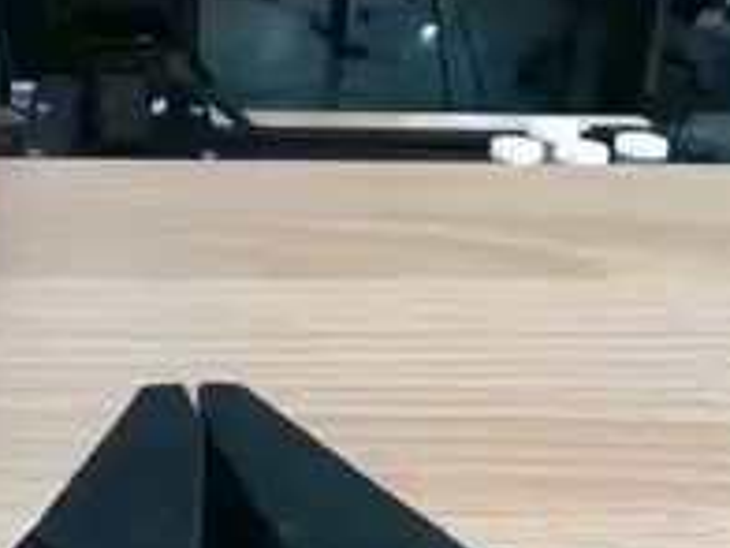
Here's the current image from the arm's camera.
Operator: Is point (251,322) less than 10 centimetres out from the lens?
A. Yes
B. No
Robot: B.
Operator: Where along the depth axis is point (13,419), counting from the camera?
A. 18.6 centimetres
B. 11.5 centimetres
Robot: A.
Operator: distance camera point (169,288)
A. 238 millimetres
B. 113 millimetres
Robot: A.
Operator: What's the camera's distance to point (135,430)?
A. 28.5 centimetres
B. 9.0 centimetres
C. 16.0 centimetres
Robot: B.
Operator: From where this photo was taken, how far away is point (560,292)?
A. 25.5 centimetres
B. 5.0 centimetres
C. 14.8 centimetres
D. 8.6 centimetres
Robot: A.
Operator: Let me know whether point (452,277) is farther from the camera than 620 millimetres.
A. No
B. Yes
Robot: A.
